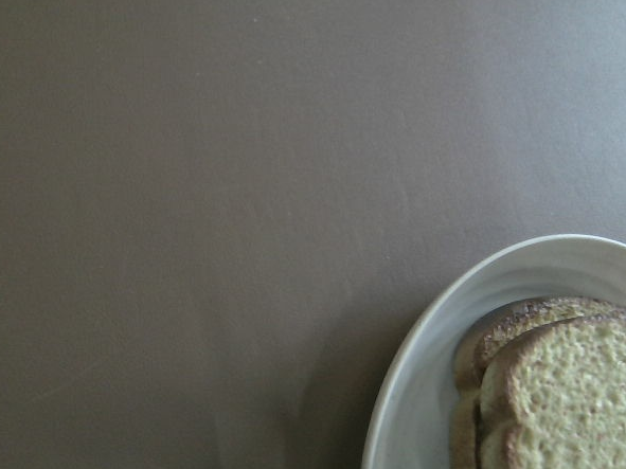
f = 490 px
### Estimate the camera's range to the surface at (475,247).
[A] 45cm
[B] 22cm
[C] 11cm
B

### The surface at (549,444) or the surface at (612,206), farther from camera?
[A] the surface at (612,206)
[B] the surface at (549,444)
A

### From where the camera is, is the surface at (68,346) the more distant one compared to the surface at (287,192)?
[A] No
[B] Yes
A

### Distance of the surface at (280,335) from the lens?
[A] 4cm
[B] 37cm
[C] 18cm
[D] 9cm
C

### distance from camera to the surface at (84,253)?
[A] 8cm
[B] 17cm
B

